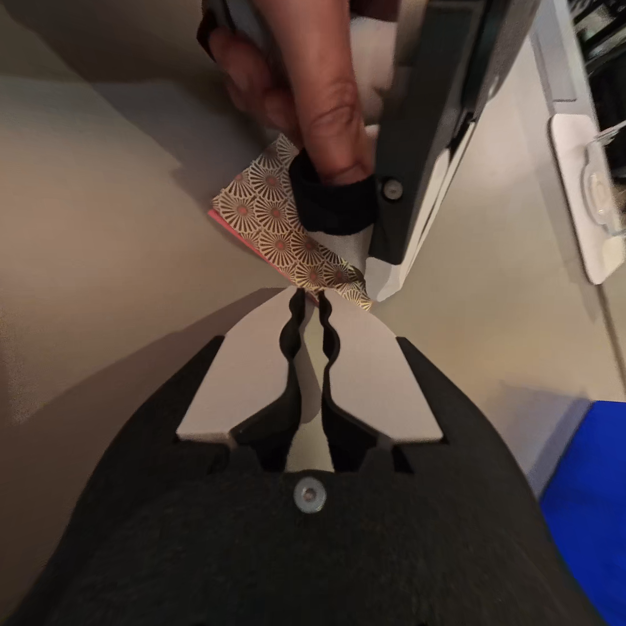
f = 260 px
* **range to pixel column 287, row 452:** 13.5 centimetres
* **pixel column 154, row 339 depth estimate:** 11.2 centimetres
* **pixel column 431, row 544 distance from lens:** 4.3 centimetres
